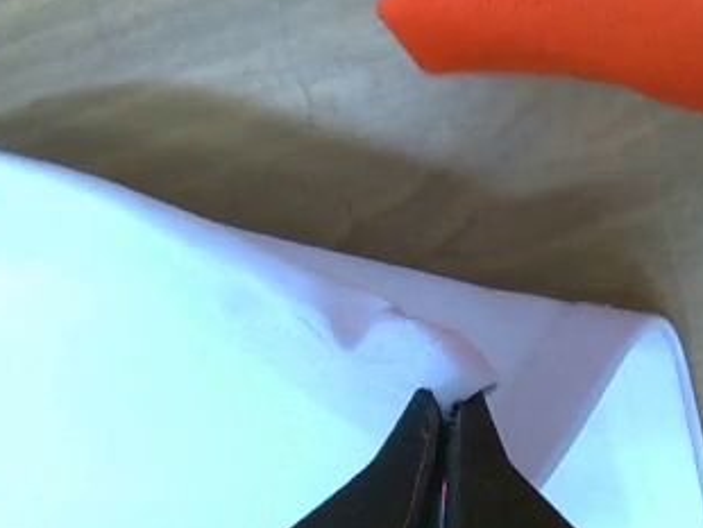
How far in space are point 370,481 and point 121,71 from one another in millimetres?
149

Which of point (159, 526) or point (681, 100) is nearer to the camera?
point (681, 100)

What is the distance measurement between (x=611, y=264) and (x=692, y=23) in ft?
0.225

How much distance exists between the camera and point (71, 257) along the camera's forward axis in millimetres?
233

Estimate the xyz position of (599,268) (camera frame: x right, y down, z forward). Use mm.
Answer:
(56, 1, 197)

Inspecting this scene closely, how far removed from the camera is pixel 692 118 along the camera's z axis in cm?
18.0

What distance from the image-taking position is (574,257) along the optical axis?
19.8 centimetres

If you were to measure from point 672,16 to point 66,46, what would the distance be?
0.476 feet

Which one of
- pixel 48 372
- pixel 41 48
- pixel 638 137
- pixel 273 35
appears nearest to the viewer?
pixel 638 137

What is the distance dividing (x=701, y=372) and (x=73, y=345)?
160 millimetres

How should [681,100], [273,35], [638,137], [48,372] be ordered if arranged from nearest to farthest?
[681,100], [638,137], [273,35], [48,372]

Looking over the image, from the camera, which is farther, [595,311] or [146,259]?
[146,259]

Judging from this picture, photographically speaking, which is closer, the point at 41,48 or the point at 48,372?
the point at 41,48

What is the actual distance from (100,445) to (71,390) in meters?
0.017

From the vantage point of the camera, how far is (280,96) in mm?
210

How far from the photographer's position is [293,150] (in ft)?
0.699

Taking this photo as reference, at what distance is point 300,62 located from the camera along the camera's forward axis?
0.205m

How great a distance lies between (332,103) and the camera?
0.676ft

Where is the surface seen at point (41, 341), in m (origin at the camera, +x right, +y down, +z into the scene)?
(-0.081, 0.021, 0.248)

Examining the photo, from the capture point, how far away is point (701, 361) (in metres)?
0.196

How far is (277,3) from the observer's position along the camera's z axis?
7.98 inches

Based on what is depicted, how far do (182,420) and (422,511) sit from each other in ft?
0.522

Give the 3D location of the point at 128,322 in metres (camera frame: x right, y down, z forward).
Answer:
(-0.056, 0.015, 0.237)
